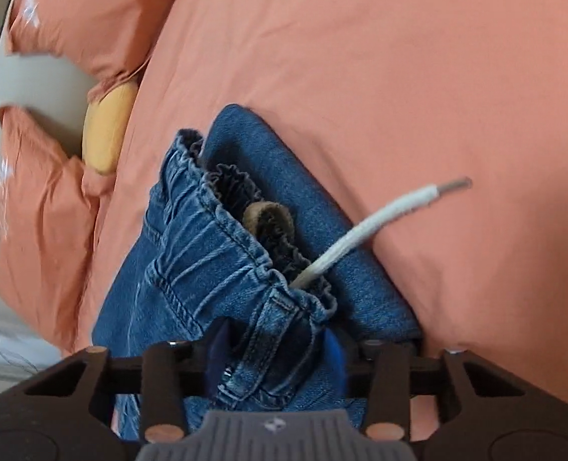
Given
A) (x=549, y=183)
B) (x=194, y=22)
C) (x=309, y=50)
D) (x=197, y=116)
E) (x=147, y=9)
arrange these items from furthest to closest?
(x=147, y=9)
(x=194, y=22)
(x=197, y=116)
(x=309, y=50)
(x=549, y=183)

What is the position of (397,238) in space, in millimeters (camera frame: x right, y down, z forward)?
(49, 3, 157)

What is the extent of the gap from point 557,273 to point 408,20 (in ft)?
0.46

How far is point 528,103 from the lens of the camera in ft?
0.38

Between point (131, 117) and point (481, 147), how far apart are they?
0.60 meters

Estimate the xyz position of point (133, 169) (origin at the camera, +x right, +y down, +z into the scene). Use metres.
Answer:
(-0.225, -0.092, 0.519)

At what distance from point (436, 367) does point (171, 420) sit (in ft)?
0.21

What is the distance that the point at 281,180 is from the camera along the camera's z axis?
169 millimetres

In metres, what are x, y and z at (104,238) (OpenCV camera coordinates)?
(-0.328, 0.012, 0.625)

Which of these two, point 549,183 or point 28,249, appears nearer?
point 549,183

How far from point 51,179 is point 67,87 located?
227 mm

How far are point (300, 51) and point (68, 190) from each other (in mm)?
645

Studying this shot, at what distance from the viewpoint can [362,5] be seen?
19.1 cm

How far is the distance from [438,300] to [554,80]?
0.10 metres

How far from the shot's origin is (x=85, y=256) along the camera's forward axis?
706 millimetres

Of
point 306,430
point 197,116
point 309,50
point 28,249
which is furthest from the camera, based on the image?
point 28,249

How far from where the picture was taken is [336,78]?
7.95 inches

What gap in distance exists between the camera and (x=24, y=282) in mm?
713

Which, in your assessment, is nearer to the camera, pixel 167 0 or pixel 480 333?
pixel 480 333

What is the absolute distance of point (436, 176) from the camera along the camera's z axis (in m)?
0.15

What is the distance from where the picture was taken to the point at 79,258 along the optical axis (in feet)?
2.31

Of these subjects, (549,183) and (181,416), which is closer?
(181,416)

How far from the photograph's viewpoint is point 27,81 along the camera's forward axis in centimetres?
66.6
